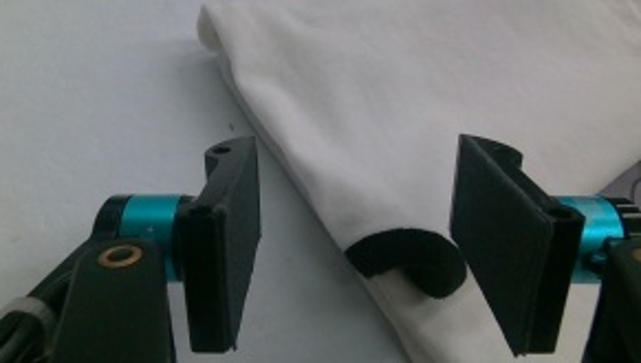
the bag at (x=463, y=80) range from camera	8.1 inches
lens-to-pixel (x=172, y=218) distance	3.1 inches
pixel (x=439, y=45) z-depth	8.3 inches
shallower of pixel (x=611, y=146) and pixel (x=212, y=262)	Pixel (x=212, y=262)
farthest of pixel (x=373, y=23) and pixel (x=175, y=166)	Pixel (x=373, y=23)
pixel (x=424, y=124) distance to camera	7.0 inches
